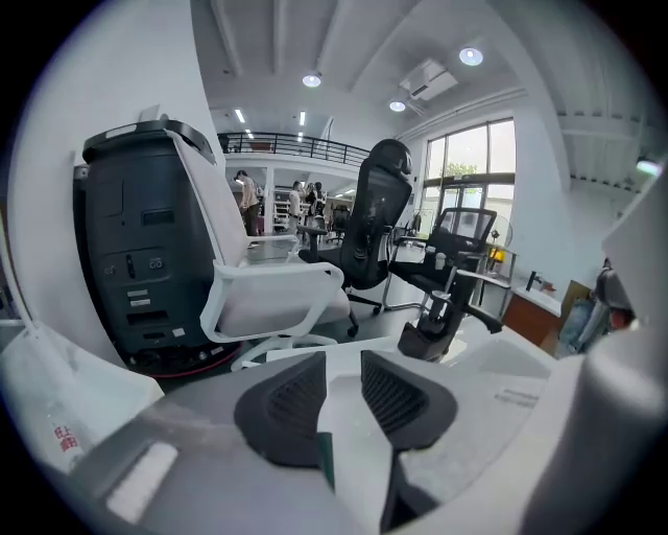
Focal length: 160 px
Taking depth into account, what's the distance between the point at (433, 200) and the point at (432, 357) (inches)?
Approximately 214.3 in.
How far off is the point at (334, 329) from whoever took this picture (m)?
Around 0.956 m.
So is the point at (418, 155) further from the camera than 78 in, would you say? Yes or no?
yes
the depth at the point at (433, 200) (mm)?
It's 4217 mm away.
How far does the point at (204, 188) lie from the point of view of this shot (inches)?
It's roughly 10.7 in from the lens.
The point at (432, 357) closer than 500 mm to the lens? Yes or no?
yes
